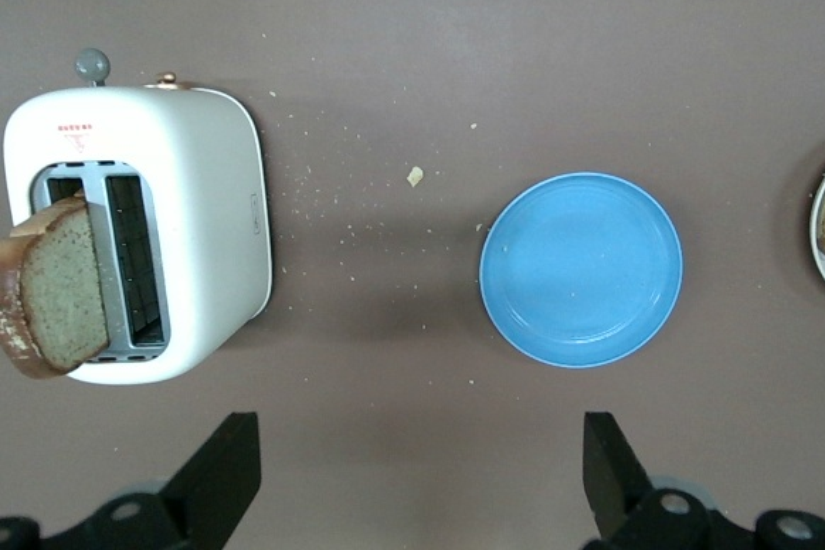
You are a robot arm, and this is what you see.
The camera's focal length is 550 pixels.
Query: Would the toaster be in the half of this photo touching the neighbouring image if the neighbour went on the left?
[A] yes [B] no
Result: [A]
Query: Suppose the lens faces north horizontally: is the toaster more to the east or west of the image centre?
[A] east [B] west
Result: [B]
